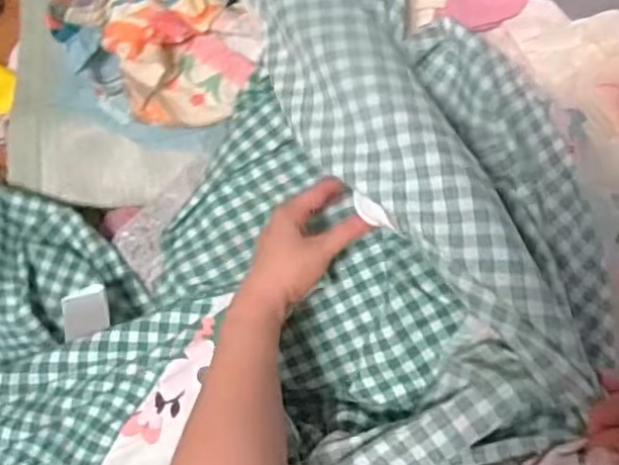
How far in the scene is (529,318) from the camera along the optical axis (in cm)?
45.9

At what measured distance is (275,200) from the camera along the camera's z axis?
0.65m

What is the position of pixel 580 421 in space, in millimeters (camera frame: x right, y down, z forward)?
(185, 129, 462)

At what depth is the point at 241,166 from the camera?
64.3 centimetres

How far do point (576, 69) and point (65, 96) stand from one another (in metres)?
0.55

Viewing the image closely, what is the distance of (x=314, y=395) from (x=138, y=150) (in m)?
0.35

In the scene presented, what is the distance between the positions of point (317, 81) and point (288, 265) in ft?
0.53

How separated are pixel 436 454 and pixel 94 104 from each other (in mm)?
530

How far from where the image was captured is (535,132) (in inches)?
23.99

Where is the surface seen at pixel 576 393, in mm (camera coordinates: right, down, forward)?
(179, 108, 454)

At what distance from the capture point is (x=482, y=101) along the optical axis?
0.58m

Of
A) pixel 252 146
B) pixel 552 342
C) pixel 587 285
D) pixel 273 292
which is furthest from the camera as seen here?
pixel 252 146

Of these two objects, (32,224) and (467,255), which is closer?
(467,255)

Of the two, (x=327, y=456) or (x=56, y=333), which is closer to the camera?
(x=327, y=456)

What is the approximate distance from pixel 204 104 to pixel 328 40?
22.2 centimetres

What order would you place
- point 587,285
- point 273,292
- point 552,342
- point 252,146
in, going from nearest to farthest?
point 552,342 < point 273,292 < point 587,285 < point 252,146

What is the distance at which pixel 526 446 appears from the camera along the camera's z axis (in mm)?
466

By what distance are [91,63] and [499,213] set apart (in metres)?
0.46

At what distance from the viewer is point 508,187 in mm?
567

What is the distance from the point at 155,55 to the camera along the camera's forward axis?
67.2cm

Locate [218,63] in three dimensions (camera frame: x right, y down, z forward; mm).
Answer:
(-103, -192, 721)

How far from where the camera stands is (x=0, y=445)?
2.002 feet
